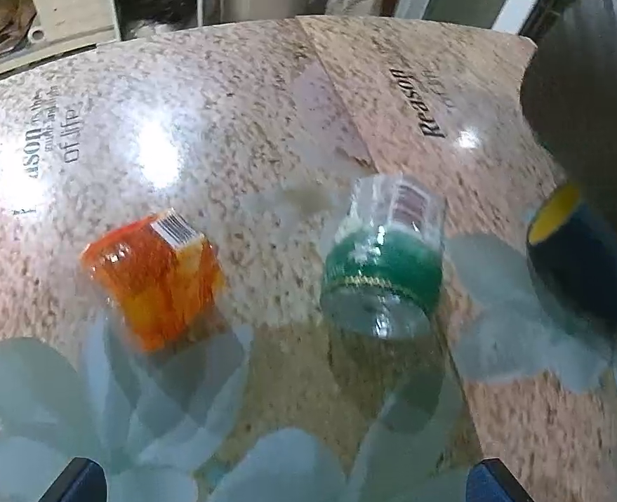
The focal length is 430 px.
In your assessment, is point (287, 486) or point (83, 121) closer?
point (287, 486)

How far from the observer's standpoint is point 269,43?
37.1cm

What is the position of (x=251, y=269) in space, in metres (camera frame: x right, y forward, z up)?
(-0.034, 0.260, -0.011)

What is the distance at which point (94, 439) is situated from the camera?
199mm

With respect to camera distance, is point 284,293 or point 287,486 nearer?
point 287,486

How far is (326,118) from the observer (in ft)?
1.085

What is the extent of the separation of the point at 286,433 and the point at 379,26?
0.404m

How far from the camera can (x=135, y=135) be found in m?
0.299

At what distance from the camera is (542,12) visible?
0.827m

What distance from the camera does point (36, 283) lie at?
235mm

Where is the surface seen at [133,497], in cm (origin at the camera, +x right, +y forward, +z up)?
(-9.4, 18.8, -12.7)

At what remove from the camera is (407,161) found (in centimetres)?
32.2

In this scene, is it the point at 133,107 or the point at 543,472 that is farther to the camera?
the point at 133,107

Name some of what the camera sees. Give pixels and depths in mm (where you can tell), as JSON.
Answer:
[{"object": "speckled pink stone tabletop", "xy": [176, 126], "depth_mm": 307}, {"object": "orange plastic cup", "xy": [155, 288], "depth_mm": 185}, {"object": "green-banded clear glass", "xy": [383, 265]}]

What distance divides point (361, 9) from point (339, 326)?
1.443 m

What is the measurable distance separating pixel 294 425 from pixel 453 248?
16.3cm

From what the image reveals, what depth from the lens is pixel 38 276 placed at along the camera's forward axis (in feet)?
0.779

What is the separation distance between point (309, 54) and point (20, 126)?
0.845ft
